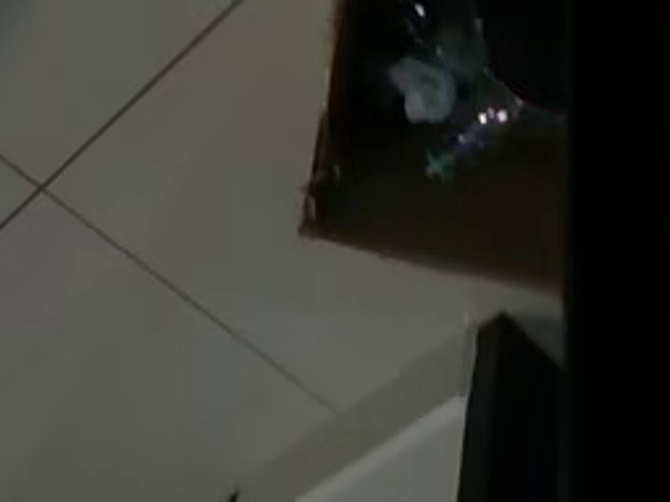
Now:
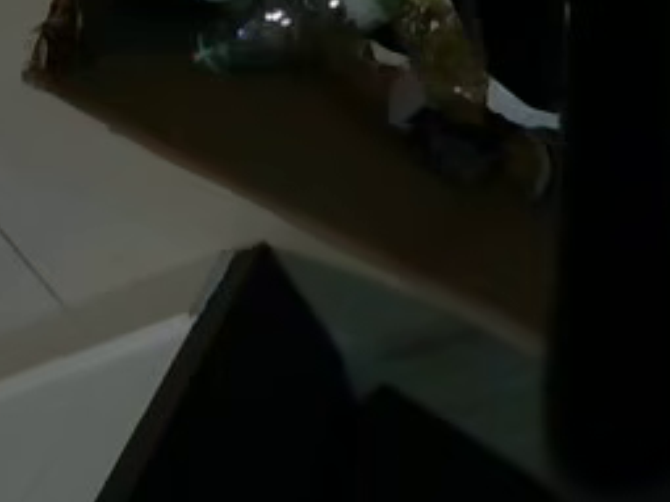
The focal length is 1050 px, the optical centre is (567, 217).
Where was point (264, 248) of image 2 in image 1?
[503, 318]
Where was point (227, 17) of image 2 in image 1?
[447, 128]
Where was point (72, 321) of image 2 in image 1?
[350, 424]
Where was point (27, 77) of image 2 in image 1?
[302, 232]
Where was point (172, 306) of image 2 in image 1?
[444, 390]
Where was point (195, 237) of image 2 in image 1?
[440, 322]
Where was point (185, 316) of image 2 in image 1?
[459, 396]
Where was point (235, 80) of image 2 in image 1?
[461, 181]
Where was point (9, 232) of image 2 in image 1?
[277, 360]
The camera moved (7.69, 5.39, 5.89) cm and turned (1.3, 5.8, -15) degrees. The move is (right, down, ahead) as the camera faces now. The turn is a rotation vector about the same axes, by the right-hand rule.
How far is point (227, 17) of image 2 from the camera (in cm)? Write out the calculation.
Same point in image 1: (447, 128)
Lens distortion: small
Without the rotation = (447, 128) rotated by (-1.3, -5.8, 15) degrees = (364, 108)
Parallax in x = 364 - 227 = 137 px
Pixels from centre = 364 - 567 = -203 px
Depth = (focal length × move right - pixels from centre × move ahead) / parallax = (1050 × 7.69 - (-203) × 5.89) / 137 = (8074.5 - (-1195.67)) / 137 = 9270.17 / 137 = 67.7 cm
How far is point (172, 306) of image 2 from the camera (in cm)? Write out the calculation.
Same point in image 1: (444, 390)
Lens distortion: small
Without the rotation = (444, 390) rotated by (-1.3, -5.8, 15) degrees = (290, 365)
Parallax in x = 290 - 172 = 118 px
Pixels from centre = 290 - 567 = -277 px
Depth = (focal length × move right - pixels from centre × move ahead) / parallax = (1050 × 7.69 - (-277) × 5.89) / 118 = (8074.5 - (-1631.53)) / 118 = 9706.03 / 118 = 82.3 cm
